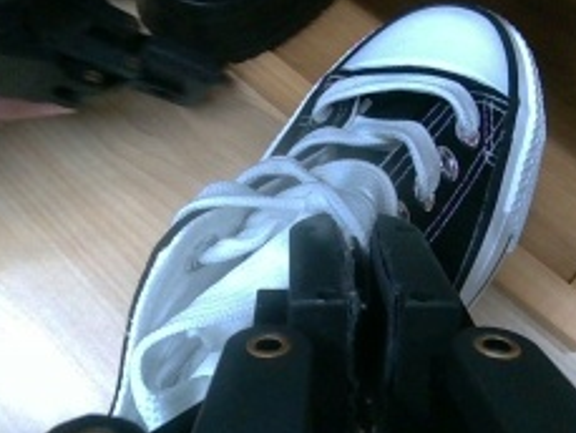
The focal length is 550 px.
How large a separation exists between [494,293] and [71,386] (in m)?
0.20

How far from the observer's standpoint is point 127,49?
23.6 cm

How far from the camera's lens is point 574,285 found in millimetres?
244

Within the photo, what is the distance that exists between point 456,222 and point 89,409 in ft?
0.62

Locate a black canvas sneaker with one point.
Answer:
(355,187)

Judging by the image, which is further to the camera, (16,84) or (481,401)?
(16,84)

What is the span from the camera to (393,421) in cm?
8.1

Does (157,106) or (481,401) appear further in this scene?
(157,106)

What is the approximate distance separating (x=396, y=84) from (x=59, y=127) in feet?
0.69

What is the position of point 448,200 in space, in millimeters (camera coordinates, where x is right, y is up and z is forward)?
(45, 4, 151)

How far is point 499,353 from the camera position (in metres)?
0.07

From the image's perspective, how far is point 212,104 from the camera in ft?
1.00

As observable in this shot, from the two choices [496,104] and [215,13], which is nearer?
[496,104]

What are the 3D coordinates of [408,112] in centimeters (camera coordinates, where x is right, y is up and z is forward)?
(3.7, 3.2, 16.7)

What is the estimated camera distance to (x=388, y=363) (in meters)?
0.08

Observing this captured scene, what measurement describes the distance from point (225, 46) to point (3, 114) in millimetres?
114

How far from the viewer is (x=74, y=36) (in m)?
0.21

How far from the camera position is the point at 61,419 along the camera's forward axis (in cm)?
24.6
